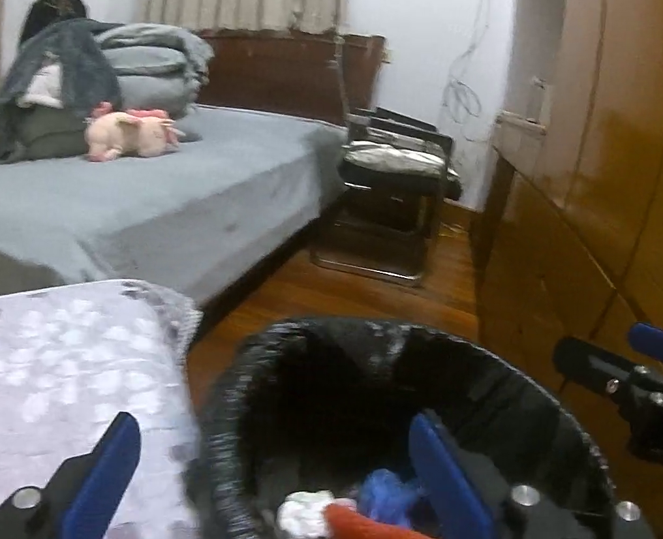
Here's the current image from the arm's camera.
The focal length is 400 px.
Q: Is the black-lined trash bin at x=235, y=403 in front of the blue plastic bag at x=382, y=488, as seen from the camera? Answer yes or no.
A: yes
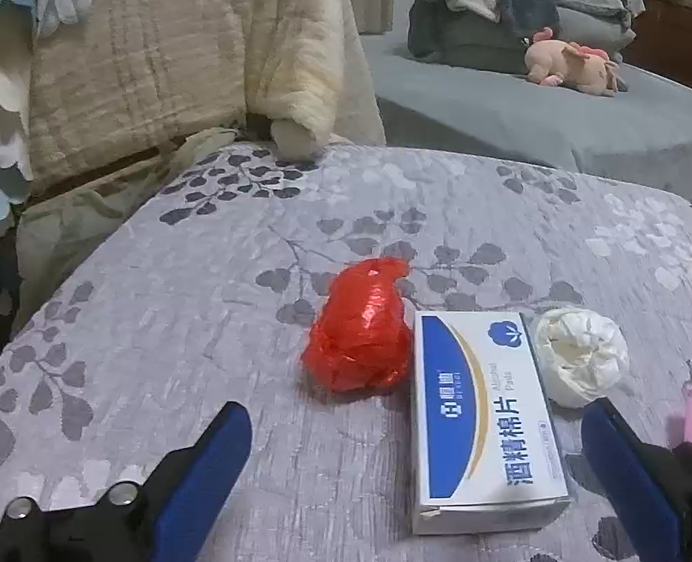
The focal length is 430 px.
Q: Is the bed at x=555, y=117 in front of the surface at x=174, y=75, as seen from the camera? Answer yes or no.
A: no
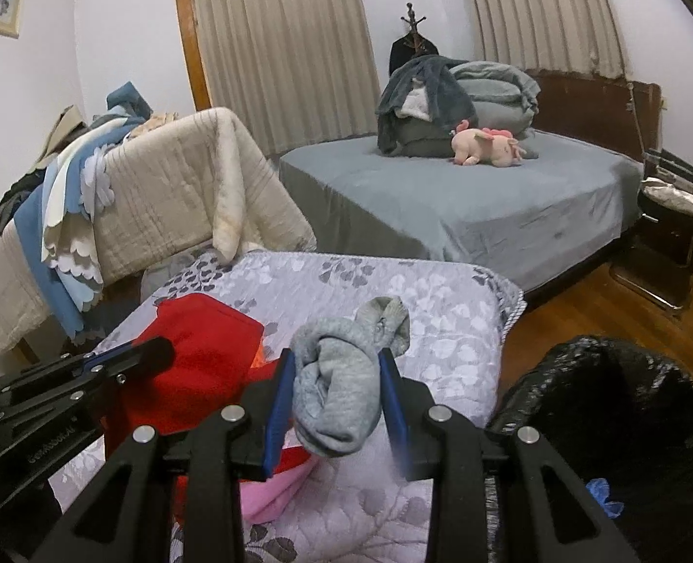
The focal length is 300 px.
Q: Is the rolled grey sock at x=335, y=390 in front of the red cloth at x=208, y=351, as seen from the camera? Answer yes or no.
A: yes
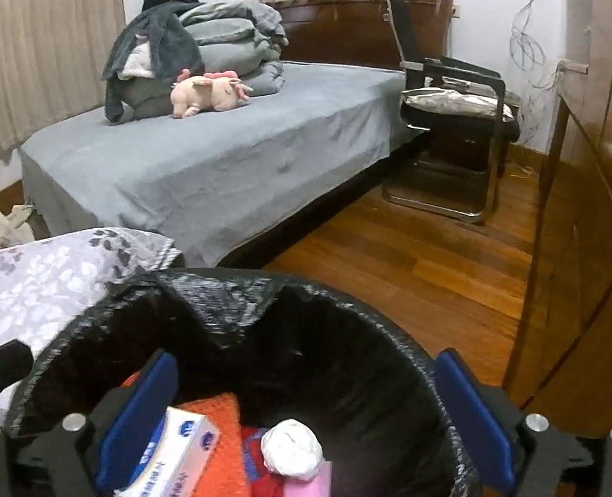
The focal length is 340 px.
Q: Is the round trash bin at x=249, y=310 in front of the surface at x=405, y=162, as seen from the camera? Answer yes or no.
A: yes
